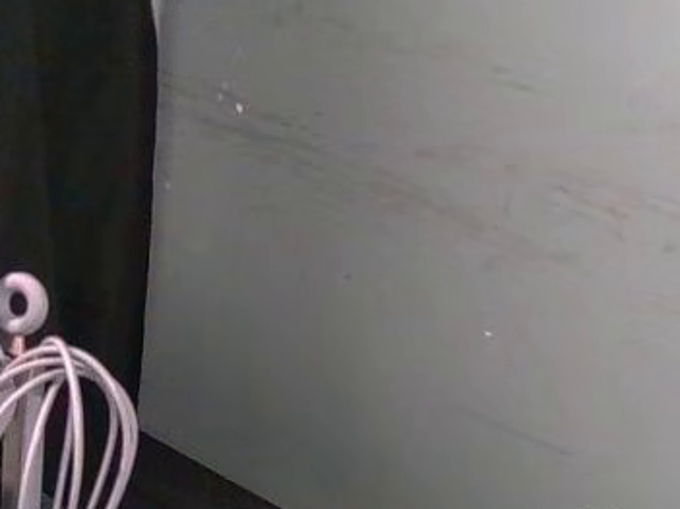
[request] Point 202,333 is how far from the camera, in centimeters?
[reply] 92.1 cm
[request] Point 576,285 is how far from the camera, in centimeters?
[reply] 67.7 cm
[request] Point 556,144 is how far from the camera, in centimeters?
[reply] 65.5 cm
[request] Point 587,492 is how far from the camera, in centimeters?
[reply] 72.0 cm
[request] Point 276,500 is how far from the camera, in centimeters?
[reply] 93.2 cm
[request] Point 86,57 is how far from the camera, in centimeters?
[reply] 81.0 cm
